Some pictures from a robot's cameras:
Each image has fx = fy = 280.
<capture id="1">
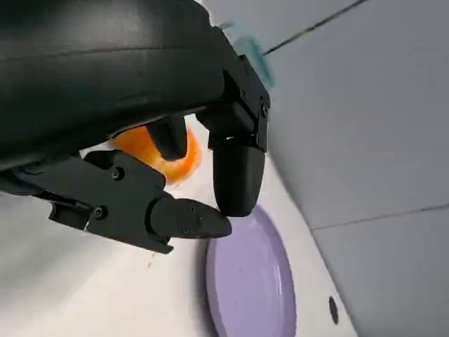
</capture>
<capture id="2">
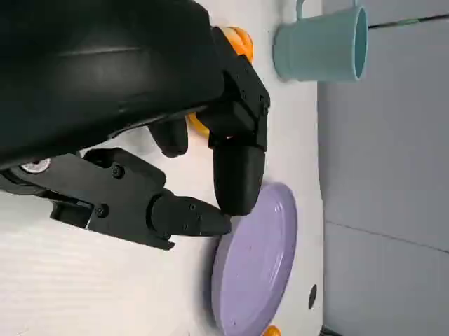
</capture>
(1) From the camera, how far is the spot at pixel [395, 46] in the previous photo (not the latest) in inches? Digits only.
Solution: 15.6
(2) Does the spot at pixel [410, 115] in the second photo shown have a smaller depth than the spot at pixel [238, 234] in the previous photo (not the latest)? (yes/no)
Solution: No.
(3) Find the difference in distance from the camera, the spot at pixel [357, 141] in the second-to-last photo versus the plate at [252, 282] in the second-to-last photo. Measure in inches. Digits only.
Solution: 5.9
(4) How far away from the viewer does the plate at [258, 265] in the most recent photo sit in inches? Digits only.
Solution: 14.4
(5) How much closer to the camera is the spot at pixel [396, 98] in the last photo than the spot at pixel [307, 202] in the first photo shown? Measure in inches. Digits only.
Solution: 5.5
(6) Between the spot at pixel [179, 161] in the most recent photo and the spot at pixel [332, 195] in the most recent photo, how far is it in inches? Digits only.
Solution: 16.2
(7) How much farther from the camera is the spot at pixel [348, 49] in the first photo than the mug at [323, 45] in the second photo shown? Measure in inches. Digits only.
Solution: 5.6
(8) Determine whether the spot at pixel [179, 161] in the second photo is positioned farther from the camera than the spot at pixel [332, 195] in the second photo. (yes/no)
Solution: No.
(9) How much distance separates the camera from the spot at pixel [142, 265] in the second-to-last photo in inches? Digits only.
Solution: 8.7
